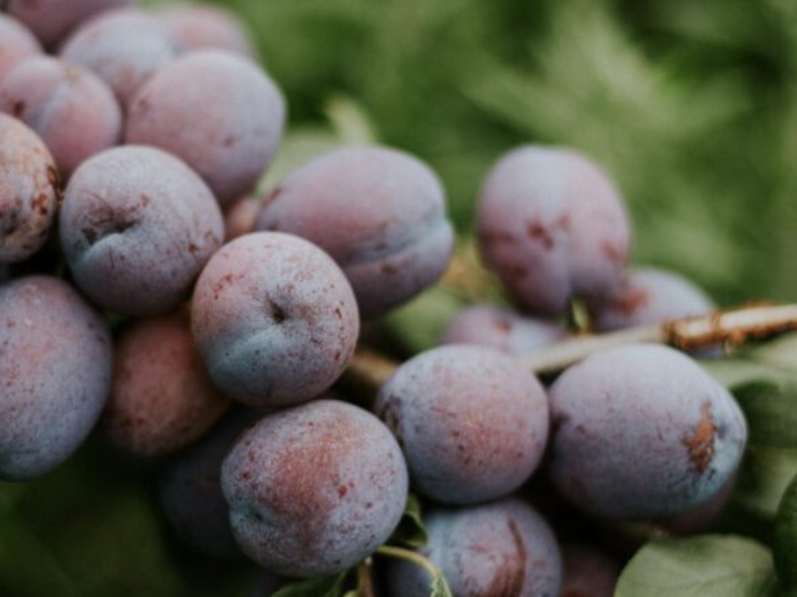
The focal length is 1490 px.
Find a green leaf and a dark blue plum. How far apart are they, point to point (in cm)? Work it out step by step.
Green leaf: at (697, 585), depth ≈ 30.7 cm
Dark blue plum: at (26, 379), depth ≈ 29.4 cm
Gap in the image plane ≈ 14.3 cm
Depth gap = 30.7 - 29.4 = 1.3 cm
Distance = √(gap in the image plane² + depth gap²) = √(14.3² + 1.3²) = 14.4 cm
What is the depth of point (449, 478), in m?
0.30
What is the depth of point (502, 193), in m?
0.36
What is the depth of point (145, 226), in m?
0.30
